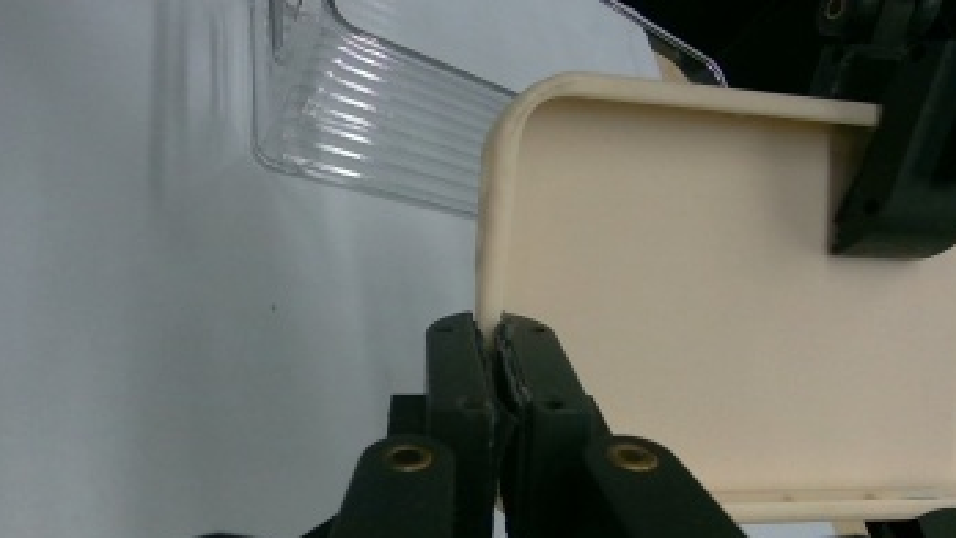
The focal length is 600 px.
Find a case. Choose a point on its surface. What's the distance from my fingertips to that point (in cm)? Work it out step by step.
Where the fingertips would meet: pixel (480, 363), depth ≈ 11.2 cm
Case: pixel (704, 275), depth ≈ 11.8 cm
Ahead = object depth − fingertip depth = 11.8 − 11.2 = 0.6 cm
Right of the fingertips ≈ 4.5 cm
Down from the fingertips ≈ -1.7 cm
Straight-line distance = √(ahead² + right² + down²) = √(0.6² + 4.5² + (-1.7)²) = 4.8 cm
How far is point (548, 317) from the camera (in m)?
0.12
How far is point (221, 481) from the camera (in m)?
0.18
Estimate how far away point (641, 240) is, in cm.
11.5
